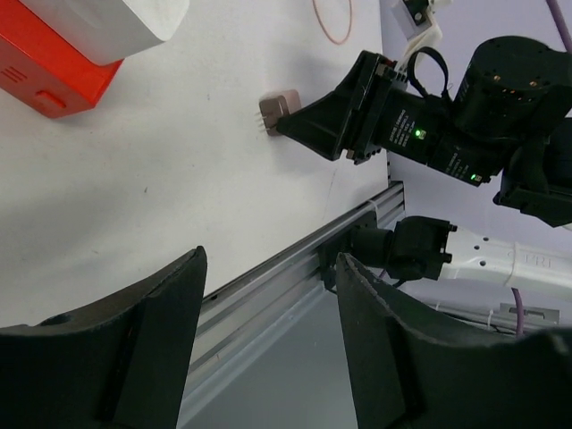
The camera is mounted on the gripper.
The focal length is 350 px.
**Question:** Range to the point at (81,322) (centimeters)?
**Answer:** about 7.2 cm

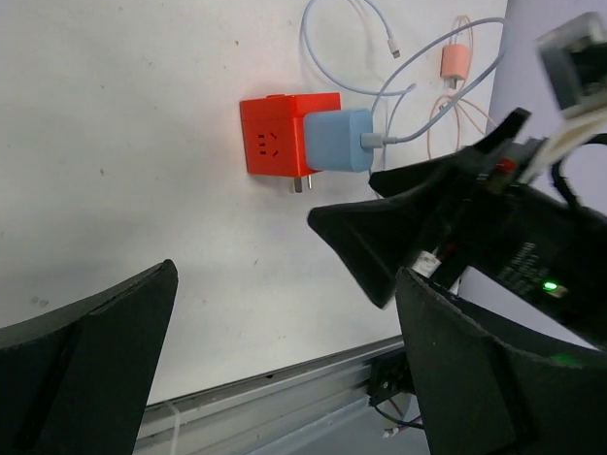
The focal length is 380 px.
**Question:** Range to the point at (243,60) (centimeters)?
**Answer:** about 29.7 cm

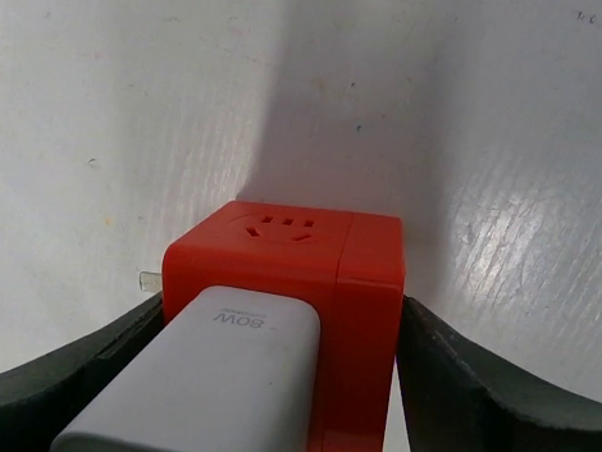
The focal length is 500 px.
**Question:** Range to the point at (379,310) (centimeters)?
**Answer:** about 11.7 cm

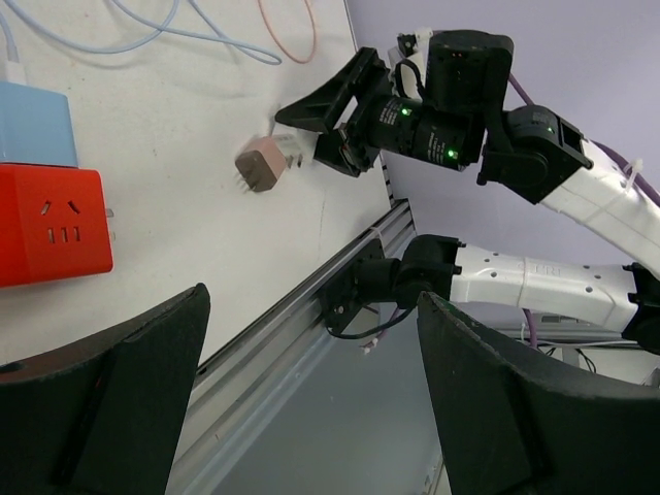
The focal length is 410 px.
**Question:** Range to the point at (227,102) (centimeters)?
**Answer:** about 40.6 cm

